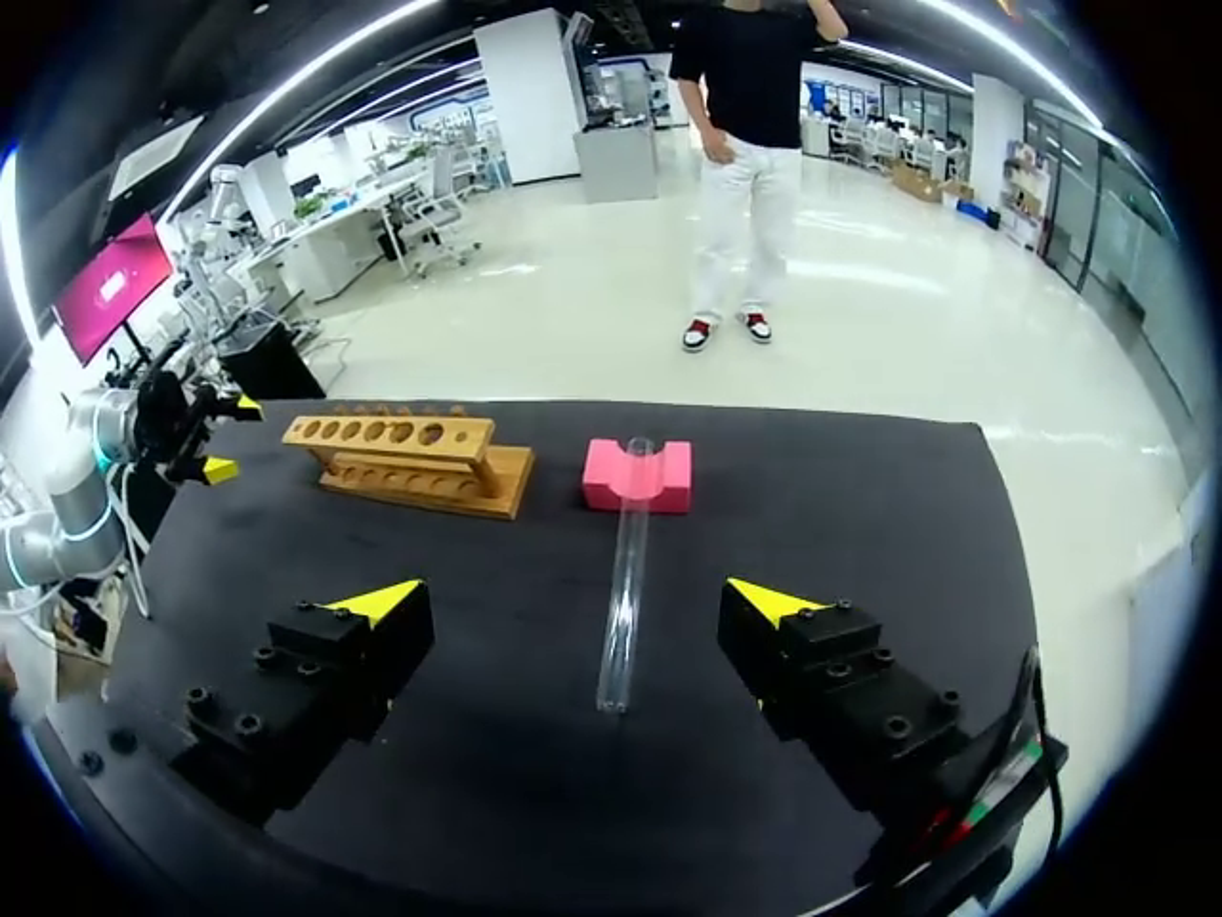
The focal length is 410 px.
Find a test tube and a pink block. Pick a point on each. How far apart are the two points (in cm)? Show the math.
Test tube: at (634, 514), depth ≈ 30.5 cm
Pink block: at (663, 482), depth ≈ 28.5 cm
Offset across the image ≈ 3.2 cm
Depth offset = 30.5 - 28.5 = 2.0 cm
Distance = sqrt(offset across the image^2 + depth offset^2) = sqrt(3.2^2 + 2.0^2) = 3.8 cm
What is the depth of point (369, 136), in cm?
316.6
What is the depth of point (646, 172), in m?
3.02
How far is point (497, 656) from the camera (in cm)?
25.4
